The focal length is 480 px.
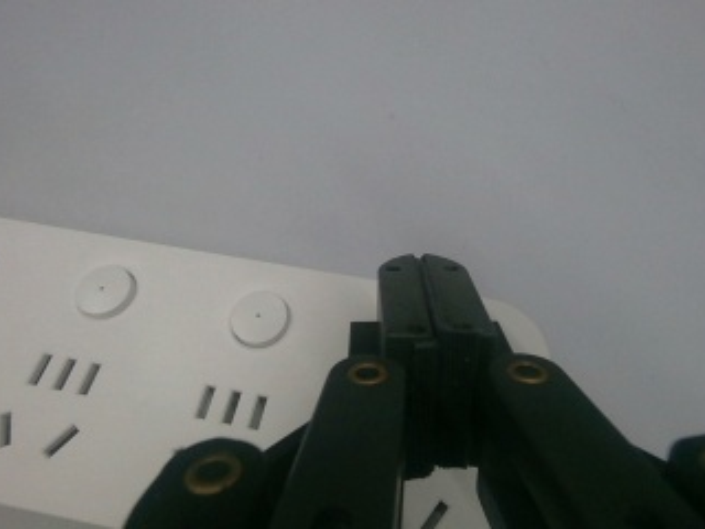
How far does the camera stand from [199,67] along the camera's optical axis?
0.712 feet

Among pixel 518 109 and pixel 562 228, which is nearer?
pixel 562 228

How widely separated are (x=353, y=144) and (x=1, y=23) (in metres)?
0.188

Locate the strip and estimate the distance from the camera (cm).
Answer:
(122, 364), 11.7 cm

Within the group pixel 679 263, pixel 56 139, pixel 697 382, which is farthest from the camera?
pixel 56 139

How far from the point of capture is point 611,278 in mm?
161

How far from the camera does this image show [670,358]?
0.147 m

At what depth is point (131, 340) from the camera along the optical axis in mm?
120

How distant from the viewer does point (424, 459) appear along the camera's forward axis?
0.249 ft

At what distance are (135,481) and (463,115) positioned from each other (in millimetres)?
172

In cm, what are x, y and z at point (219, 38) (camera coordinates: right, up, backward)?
(-6.3, 10.7, -22.7)

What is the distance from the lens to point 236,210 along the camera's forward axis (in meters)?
0.178

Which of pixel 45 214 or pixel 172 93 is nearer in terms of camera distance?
pixel 45 214

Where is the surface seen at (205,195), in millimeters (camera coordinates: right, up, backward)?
(-55, 26, -182)

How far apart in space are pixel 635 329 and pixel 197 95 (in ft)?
0.632

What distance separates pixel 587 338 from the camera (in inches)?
5.93

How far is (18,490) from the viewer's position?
0.341 feet

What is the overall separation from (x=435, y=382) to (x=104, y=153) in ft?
0.576
